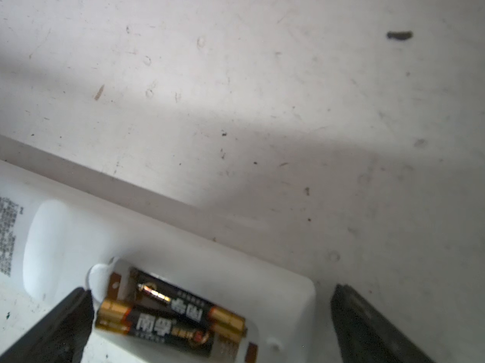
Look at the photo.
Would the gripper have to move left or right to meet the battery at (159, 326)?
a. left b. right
a
